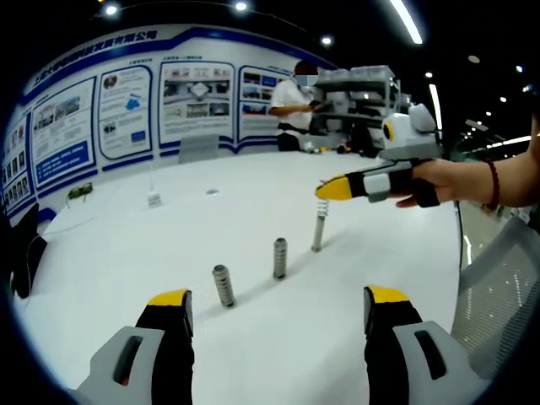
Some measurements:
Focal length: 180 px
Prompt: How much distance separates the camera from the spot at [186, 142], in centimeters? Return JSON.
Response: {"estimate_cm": 158.6}

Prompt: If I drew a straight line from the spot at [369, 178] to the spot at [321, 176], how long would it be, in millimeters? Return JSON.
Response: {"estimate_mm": 507}

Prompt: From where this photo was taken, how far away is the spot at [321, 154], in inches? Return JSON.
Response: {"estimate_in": 50.5}

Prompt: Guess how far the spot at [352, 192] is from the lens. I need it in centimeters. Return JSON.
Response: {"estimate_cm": 20.5}

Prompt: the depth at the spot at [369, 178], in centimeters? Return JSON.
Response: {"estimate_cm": 18.6}

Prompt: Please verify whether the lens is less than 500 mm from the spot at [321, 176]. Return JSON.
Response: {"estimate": false}

